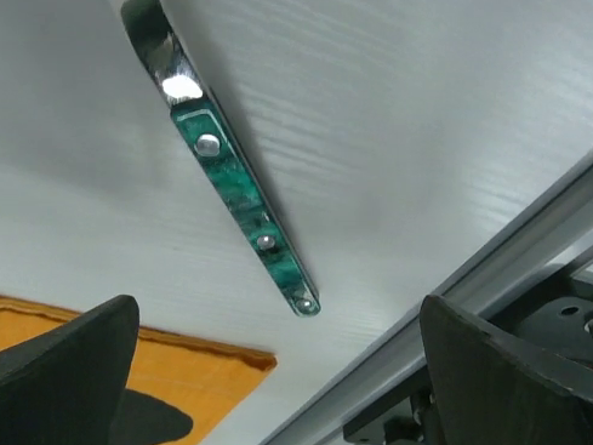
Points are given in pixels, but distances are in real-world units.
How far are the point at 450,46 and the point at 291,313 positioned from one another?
5.22 inches

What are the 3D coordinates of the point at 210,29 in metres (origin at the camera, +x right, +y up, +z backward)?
(-0.021, 0.047, -0.117)

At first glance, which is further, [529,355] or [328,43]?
[328,43]

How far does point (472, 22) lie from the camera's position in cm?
11.9

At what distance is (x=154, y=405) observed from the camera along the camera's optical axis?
0.284 metres

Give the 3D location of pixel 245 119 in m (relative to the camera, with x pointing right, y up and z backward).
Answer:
(-0.015, 0.029, -0.136)

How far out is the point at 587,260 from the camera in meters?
0.194

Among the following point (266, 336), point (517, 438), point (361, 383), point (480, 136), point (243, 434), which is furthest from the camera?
point (243, 434)

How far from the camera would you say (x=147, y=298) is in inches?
7.93

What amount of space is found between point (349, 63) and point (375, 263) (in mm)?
89

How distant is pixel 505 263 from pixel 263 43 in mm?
138

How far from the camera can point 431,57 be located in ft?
0.411

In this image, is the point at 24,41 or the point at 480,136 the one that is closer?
the point at 24,41

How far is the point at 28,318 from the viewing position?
205mm

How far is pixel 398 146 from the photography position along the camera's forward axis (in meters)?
0.146

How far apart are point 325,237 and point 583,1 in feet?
0.336

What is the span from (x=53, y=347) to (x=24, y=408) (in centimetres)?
1.6

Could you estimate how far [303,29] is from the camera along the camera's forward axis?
0.118 m

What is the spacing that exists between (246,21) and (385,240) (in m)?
0.096

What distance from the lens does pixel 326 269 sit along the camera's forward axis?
7.54 inches

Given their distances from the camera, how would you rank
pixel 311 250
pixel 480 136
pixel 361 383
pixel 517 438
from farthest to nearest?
pixel 361 383 → pixel 311 250 → pixel 480 136 → pixel 517 438

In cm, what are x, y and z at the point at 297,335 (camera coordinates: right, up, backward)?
(0.1, -5.5, -23.1)

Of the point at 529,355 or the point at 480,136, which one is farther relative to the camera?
the point at 480,136
